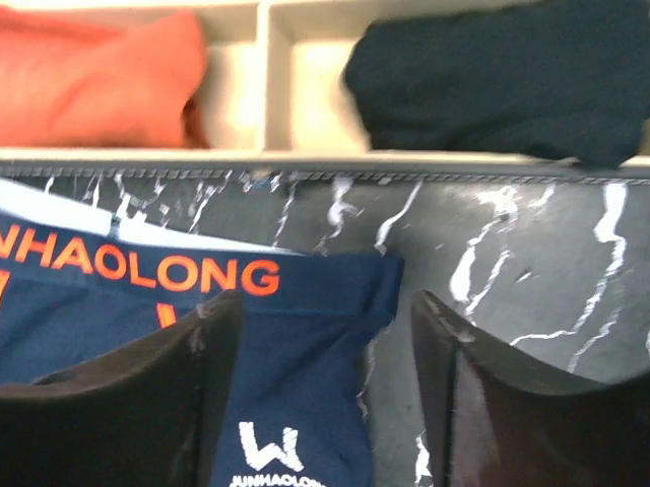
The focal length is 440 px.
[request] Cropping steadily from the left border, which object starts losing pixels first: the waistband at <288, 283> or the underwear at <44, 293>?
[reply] The underwear.
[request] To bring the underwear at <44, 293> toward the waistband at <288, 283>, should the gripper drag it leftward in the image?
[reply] No.
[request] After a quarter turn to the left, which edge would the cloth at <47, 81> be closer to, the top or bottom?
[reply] Bottom.
